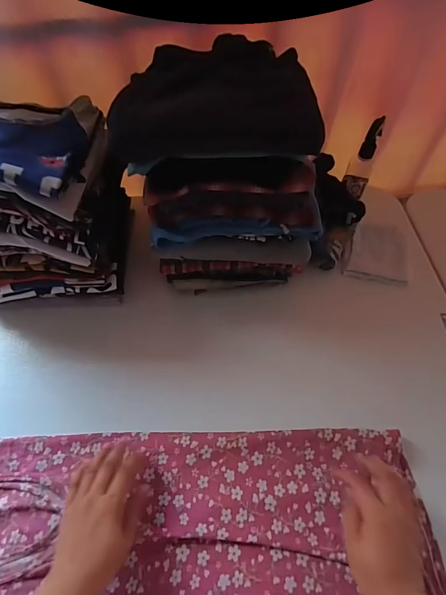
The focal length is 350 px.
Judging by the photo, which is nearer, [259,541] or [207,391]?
[259,541]

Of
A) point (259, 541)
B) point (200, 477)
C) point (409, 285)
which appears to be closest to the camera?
point (259, 541)

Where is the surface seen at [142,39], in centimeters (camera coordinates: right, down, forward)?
(-11.9, -38.2, 52.3)

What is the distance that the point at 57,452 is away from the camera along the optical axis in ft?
1.624

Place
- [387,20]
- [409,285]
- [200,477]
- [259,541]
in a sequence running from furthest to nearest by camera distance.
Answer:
[409,285], [387,20], [200,477], [259,541]

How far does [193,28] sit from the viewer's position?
0.529m

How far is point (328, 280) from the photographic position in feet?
2.205

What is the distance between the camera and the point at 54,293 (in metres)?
0.588

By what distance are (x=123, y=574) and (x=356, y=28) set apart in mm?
819

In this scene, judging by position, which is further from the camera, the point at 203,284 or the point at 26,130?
the point at 203,284

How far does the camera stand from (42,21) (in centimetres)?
51.1

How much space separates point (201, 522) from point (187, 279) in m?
0.362

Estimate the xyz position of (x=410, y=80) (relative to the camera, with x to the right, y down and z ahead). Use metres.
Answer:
(0.321, -0.372, 0.605)

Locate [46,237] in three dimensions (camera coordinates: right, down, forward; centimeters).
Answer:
(-23.5, -8.0, 47.1)

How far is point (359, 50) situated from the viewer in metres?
0.566

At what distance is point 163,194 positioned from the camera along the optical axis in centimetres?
48.8

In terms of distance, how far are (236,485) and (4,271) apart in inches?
18.03

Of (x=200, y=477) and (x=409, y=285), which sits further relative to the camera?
(x=409, y=285)

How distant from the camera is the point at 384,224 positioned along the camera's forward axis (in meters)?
0.687

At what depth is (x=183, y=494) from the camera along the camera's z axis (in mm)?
469

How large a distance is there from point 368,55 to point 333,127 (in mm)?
126

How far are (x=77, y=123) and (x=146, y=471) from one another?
1.642 feet

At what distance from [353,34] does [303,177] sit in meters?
0.262
